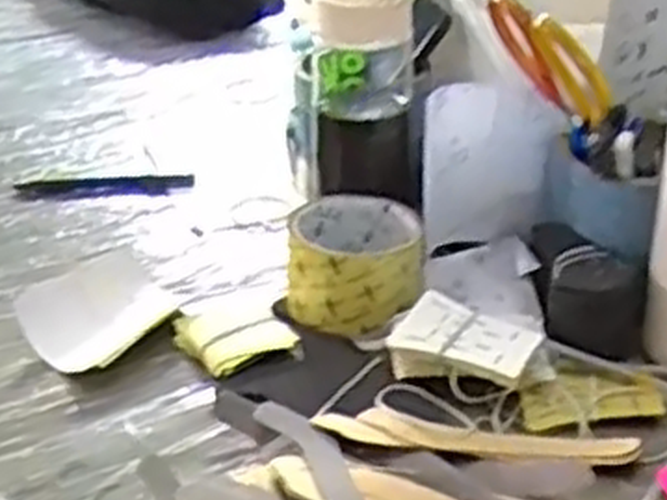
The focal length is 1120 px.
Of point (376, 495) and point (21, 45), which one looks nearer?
point (376, 495)

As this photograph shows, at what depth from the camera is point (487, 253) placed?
2.581 feet

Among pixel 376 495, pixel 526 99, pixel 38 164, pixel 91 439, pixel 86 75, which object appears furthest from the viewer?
pixel 86 75

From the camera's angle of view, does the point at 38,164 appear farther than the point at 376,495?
Yes

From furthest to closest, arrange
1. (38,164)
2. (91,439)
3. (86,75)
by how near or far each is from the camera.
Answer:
(86,75) → (38,164) → (91,439)

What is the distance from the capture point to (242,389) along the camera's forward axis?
2.229 feet

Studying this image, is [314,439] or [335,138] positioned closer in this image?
[314,439]

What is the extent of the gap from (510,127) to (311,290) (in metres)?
0.17

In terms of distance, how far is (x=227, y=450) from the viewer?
2.060 feet

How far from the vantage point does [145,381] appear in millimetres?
684

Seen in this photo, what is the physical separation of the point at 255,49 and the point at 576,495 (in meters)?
0.67

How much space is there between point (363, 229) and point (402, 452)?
19.6cm

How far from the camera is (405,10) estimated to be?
27.91 inches

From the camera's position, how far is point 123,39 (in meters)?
1.18

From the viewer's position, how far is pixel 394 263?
0.70 metres

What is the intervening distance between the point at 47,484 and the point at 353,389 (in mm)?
175

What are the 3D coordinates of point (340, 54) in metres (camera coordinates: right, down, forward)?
(0.005, -0.131, 0.751)

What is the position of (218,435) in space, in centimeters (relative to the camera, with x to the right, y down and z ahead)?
(-6.4, 10.4, 63.7)

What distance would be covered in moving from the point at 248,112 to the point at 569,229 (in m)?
0.42

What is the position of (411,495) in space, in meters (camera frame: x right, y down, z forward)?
(0.040, 0.124, 0.573)

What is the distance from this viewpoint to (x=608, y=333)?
2.177 ft

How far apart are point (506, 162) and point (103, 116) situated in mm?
427

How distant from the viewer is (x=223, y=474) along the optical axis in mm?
605
